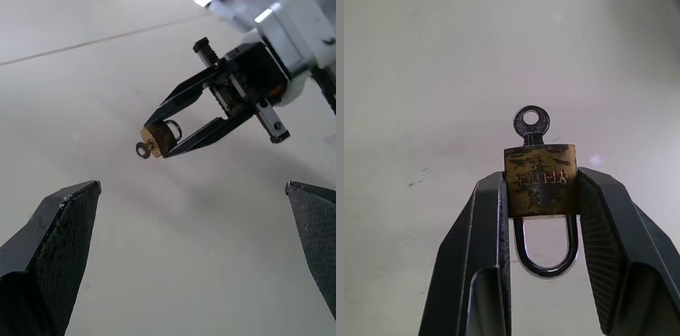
Q1. Depth to the brass padlock at [542, 180], please.
A1. 9.5 centimetres

Q2. depth from camera for pixel [481, 237]
A2. 6.7 centimetres

Q3. Distance from the brass padlock at [542, 180] to pixel [463, 217]?
A3. 3.2 centimetres

Q4. Depth reading at pixel [463, 217]?
A4. 7.3 centimetres

Q5. From where the camera sits, does pixel [479, 253] lie nearer than pixel [531, 107]? Write 1 for yes and 0 for no.
A5. 1

